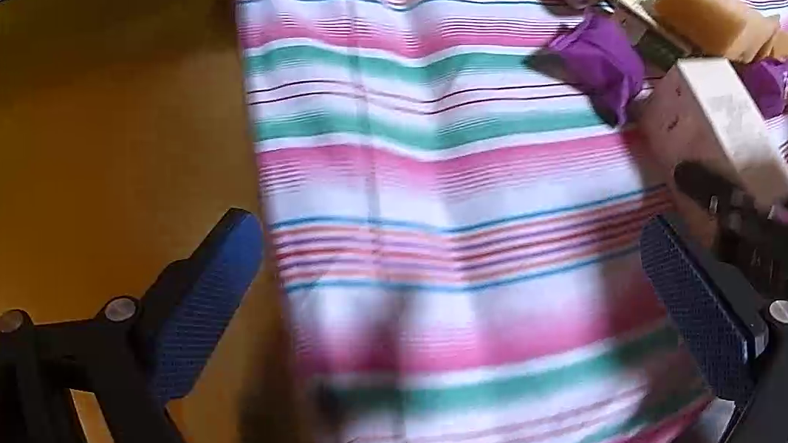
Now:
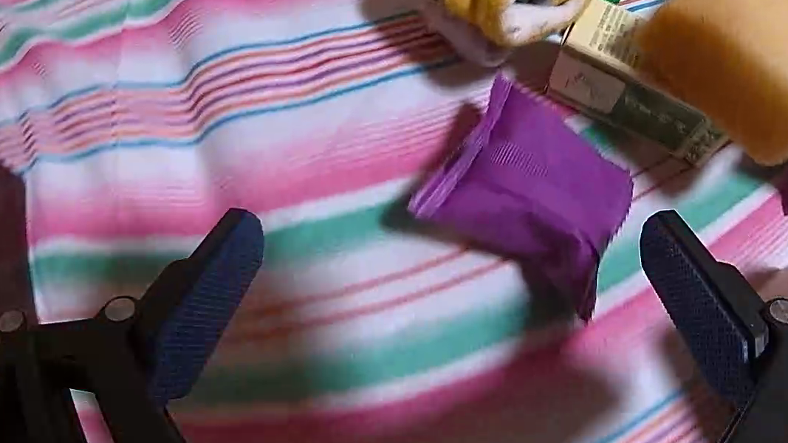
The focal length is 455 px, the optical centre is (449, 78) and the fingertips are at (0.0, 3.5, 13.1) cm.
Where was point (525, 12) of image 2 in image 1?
out of view
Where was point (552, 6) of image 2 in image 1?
out of view
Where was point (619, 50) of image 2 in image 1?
[647, 9]
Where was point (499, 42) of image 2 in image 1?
out of view
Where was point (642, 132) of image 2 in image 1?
[653, 61]
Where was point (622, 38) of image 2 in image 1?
[648, 2]
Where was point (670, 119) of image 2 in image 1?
[667, 51]
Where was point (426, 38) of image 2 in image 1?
out of view
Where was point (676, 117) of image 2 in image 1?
[670, 50]
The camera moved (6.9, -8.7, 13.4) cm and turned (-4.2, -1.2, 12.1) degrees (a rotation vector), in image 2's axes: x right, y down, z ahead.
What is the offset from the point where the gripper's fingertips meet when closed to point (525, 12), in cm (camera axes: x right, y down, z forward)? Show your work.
Same point in image 1: out of view, so can't triangulate
Depth ≈ 14.6 cm
Right of the camera = (x - centre x) × depth / focal length = (525 - 449) × 14.6 / 455 = 2.4 cm
Down from the camera = (y - centre y) × depth / focal length = (12 - 78) × 14.6 / 455 = -2.1 cm
From the fingertips = (right, down, depth) - fingertips = (2.4, -2.1, 14.6) - (0.0, 3.5, 13.1) = (2.4, -5.6, 1.5) cm
Would the fingertips close on that exact spot? no
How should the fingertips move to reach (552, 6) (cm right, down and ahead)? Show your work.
Same point in image 1: out of view, so can't triangulate
Depth ≈ 15.3 cm
Right of the camera = (x - centre x) × depth / focal length = (552 - 449) × 15.3 / 455 = 3.5 cm
Down from the camera = (y - centre y) × depth / focal length = (6 - 78) × 15.3 / 455 = -2.4 cm
From the fingertips = (right, down, depth) - fingertips = (3.5, -2.4, 15.3) - (0.0, 3.5, 13.1) = (3.5, -5.9, 2.2) cm
Would the fingertips close on that exact spot? no
